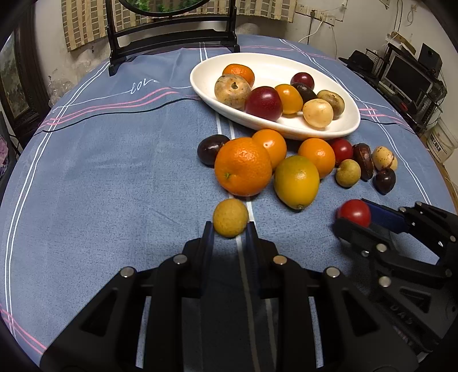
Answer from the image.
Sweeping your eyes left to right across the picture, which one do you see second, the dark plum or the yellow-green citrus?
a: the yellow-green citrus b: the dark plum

a

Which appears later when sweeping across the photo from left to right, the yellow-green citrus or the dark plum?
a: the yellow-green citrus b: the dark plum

a

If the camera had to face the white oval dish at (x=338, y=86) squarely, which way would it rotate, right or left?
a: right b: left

a

